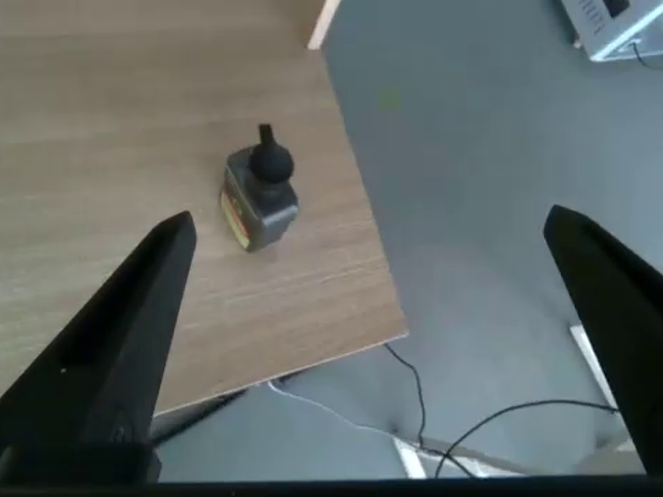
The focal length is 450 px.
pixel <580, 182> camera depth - 169 centimeters
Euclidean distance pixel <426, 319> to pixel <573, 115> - 107 centimeters
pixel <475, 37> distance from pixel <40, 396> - 187 centimeters
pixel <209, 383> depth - 40 centimeters
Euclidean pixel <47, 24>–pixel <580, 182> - 175 centimeters
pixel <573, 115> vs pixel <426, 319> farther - pixel <573, 115>
